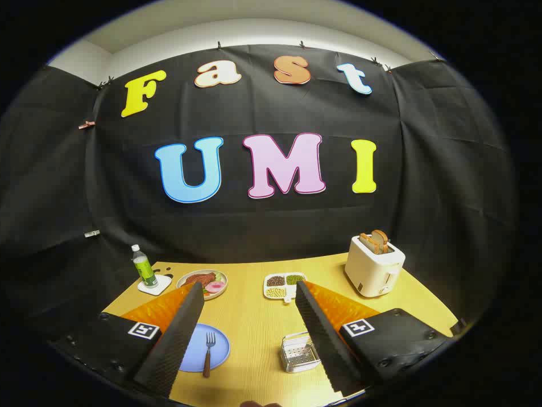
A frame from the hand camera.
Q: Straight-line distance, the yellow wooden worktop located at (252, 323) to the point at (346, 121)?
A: The distance is about 76.5cm.
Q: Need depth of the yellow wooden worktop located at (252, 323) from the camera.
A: Somewhere near 31.6cm.
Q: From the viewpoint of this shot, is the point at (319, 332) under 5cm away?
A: No
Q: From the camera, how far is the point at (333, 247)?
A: About 67.3cm from the camera.
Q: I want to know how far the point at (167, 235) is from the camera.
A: About 63.3cm from the camera.
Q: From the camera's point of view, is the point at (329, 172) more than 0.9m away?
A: No
